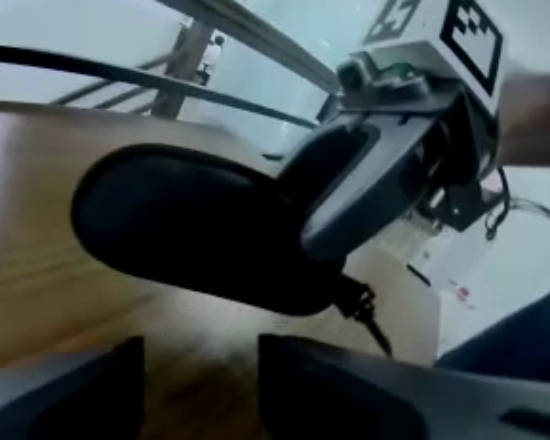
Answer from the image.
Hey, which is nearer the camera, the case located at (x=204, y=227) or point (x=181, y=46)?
case located at (x=204, y=227)
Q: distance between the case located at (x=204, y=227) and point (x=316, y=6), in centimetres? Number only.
424.9
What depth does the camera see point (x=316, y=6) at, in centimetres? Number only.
329.4
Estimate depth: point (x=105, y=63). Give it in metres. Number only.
0.457
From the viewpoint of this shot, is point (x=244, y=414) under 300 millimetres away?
Yep.
